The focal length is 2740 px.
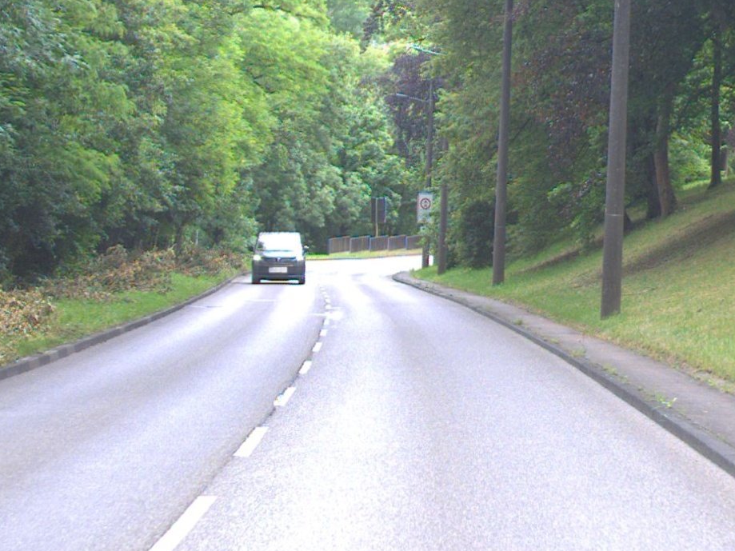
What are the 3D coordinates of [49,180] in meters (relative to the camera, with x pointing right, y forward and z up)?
(-6.00, 52.15, 1.79)

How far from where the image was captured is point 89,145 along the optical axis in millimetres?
57968

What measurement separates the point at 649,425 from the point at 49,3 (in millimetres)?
29606

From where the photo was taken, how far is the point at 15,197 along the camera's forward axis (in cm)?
5126

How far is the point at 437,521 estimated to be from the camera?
15092mm

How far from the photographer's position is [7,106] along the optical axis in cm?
4595

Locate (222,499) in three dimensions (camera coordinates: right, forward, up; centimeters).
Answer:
(-85, 1625, -132)

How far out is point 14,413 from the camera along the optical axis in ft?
81.3

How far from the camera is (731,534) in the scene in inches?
561

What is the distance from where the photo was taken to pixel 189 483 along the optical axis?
17349 mm

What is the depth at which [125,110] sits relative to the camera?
193ft

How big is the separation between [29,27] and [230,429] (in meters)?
24.1

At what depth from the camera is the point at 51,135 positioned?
5027 cm

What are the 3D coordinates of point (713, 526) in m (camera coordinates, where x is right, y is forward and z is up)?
(1.85, 14.60, -1.34)
